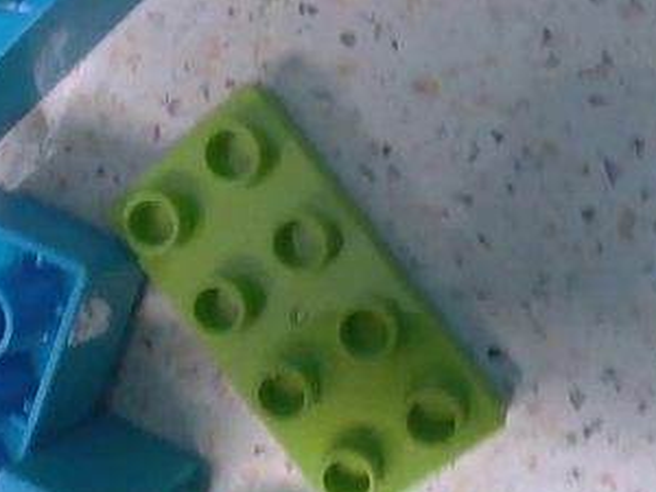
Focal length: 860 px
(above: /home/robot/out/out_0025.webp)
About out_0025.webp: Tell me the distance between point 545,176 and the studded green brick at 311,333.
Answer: 42mm
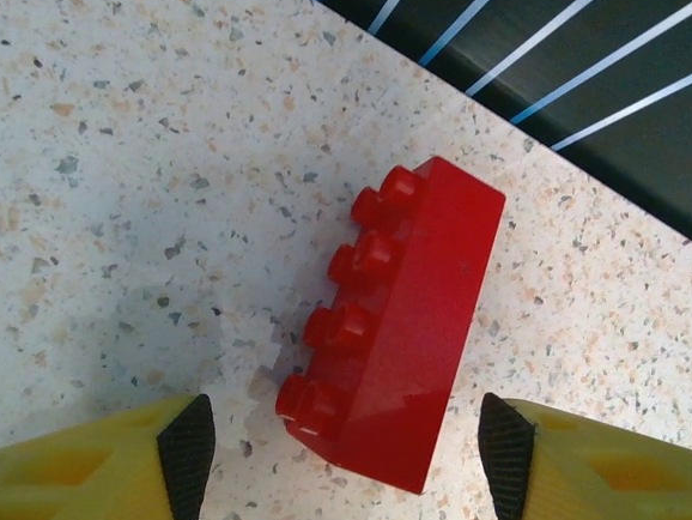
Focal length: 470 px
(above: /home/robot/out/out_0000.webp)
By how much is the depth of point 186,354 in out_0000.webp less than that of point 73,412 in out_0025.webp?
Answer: 34mm
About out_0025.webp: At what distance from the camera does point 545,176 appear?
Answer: 129mm
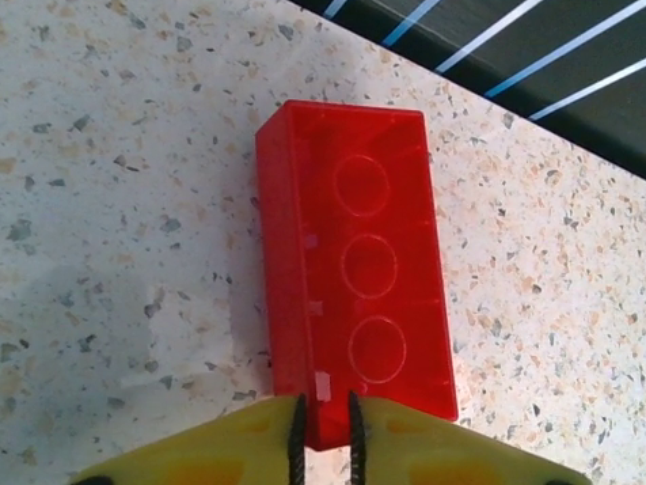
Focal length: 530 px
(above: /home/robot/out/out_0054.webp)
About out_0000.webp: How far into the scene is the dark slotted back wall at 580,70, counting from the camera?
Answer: 128mm
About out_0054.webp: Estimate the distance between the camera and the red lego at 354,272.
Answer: 115mm
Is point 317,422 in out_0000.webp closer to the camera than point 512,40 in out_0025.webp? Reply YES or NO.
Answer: YES
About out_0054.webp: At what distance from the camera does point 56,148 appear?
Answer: 103mm
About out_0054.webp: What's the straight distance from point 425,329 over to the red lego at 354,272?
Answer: 20mm
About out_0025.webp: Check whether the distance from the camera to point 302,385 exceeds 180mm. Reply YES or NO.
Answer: NO
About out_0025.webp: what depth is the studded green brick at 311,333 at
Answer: 130mm
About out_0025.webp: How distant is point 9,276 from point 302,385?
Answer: 48mm
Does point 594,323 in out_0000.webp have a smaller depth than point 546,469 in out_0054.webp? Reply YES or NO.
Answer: NO
